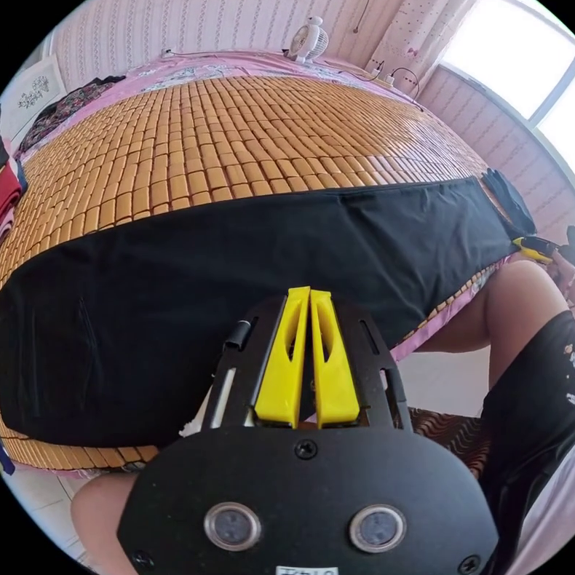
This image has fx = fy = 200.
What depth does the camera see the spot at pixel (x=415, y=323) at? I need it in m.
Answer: 0.225 m
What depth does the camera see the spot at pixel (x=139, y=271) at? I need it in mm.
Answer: 187 mm
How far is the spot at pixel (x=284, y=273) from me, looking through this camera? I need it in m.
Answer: 0.217 m
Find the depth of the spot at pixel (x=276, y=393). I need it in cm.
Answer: 6.7 cm
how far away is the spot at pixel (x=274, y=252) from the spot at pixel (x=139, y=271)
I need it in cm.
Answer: 15.0 cm
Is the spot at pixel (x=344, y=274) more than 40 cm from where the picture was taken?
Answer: No
